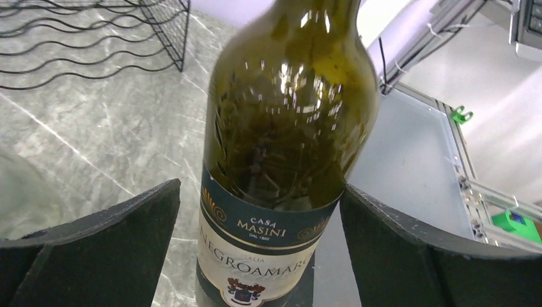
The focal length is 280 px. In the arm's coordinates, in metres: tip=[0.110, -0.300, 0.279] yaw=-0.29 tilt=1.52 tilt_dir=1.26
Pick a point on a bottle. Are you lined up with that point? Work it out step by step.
Bottle: pixel (294, 95)
Going straight down, the gripper lands at: (259, 187)
Error right in the picture ≈ -0.011 m (as if seen from straight overhead; perspective puts the point's pixel right of the landing spot)
Error up in the picture ≈ -0.003 m
Picture right, in the arm's axes = (cos(yaw), sin(yaw)) = (cos(-0.29), sin(-0.29)) = (0.958, -0.286)
Picture up, in the arm's axes = (-sin(yaw), cos(yaw)) = (0.286, 0.958)
Move = error right × picture right + error up × picture up = -0.011 × (0.958, -0.286) + (-0.003) × (0.286, 0.958) = (-0.011, 0.000) m
New position = tip + move = (0.110, -0.300) + (-0.011, 0.000) = (0.099, -0.300) m
Distance to move = √((-0.011)² + 0.000²) = 0.011 m
Lined up (within 0.02 m)? 0.011 < 0.02, so yes
